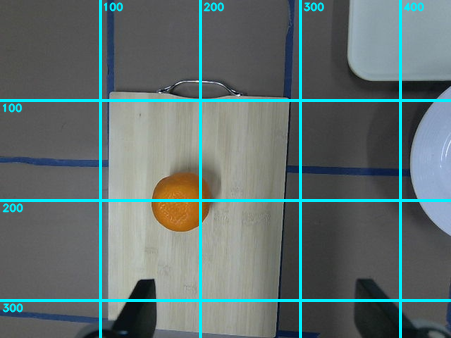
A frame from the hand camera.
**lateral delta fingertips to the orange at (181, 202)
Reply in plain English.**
In the left-right direction, the orange at (181, 202) is displaced from the claw by 6.8 cm to the left.

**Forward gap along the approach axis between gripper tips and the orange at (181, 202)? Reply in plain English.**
Along the gripper's pointing direction, the orange at (181, 202) lies ahead of the fingertips by 22.0 cm.

